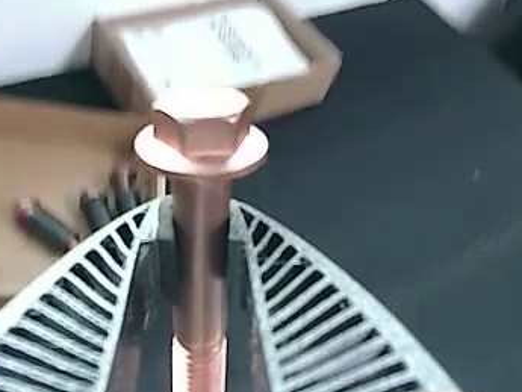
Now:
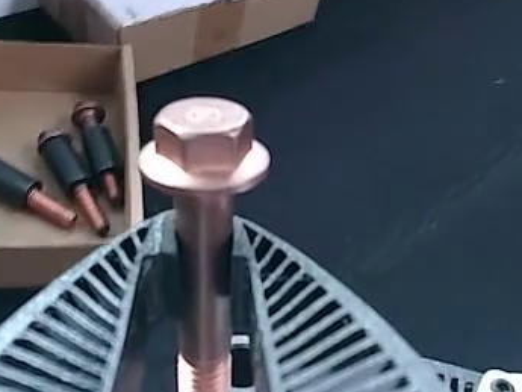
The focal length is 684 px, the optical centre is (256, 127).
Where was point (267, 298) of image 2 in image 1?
on the gripper
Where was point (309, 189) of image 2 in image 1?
hidden
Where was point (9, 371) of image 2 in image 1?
on the gripper
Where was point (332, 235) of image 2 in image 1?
hidden
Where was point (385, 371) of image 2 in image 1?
on the gripper
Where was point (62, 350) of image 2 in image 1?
on the gripper
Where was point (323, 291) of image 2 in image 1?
on the gripper
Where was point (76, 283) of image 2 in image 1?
on the gripper
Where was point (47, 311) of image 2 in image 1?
on the gripper
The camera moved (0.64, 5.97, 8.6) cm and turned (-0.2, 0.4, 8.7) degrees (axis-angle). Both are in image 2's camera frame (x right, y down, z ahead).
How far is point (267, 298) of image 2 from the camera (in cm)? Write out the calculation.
In image 1: it moves with the camera, so can't triangulate
Estimated depth ≈ 10.5 cm
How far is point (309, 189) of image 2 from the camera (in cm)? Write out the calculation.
In image 1: hidden, so can't triangulate
Estimated depth ≈ 43.9 cm
